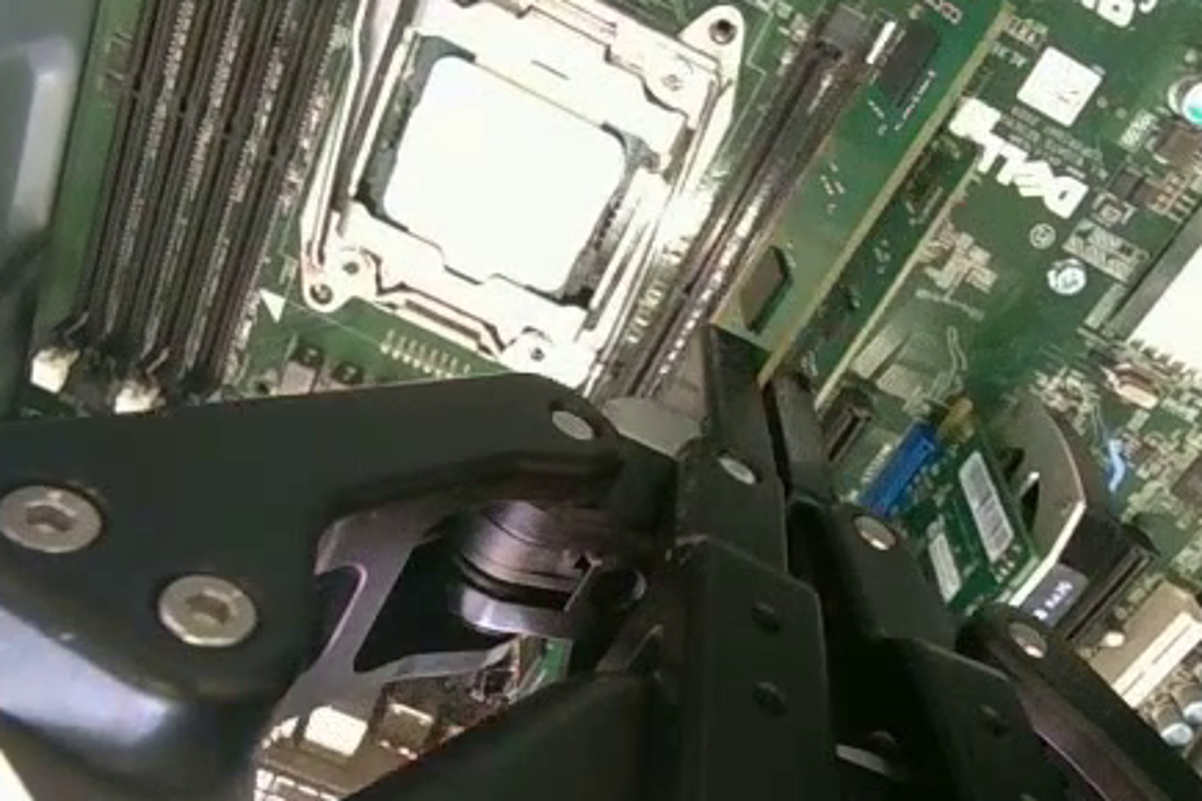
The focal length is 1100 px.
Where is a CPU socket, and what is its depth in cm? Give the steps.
Location: (526, 142)
Edge pixels: (353, 75), (702, 181)
Span in pixels = √((702 − 353)² + (181 − 75)²) = 365 px
True span ≈ 7.6 cm
Distance = focal length × true span / span in pixels = 1100 × 7.6 / 365 = 22.9 cm
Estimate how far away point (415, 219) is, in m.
0.240
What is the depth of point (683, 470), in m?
0.131
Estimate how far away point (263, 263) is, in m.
0.254
